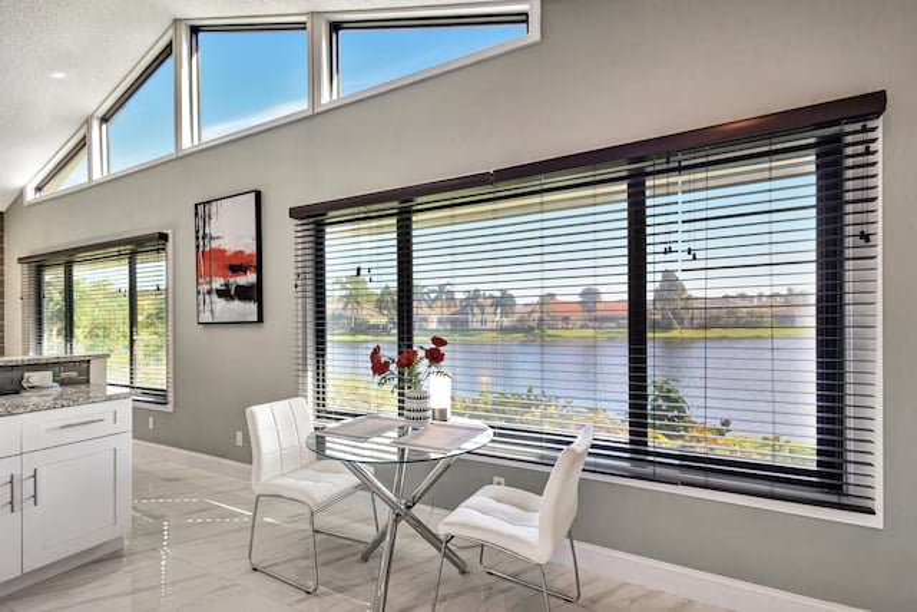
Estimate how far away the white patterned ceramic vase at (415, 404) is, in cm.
273.8
